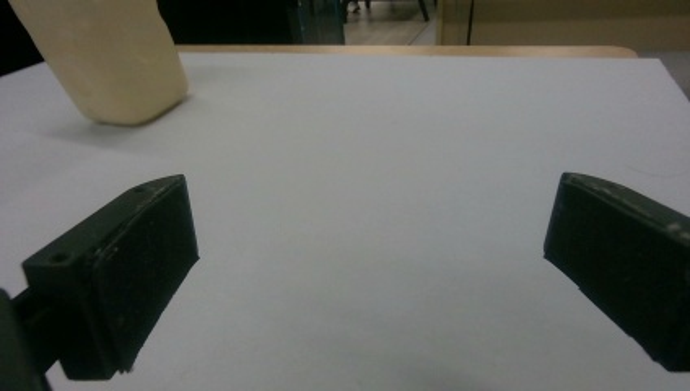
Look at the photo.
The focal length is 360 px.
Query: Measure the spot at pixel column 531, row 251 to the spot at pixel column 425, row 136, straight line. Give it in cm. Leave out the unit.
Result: 11.4
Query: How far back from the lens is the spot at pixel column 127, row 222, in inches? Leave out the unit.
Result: 2.6
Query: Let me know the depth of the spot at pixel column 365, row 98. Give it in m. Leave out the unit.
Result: 0.307
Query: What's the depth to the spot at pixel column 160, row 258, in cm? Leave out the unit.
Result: 7.4
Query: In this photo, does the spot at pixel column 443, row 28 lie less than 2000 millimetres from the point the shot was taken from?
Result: yes
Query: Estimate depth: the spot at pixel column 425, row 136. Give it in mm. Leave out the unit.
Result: 245
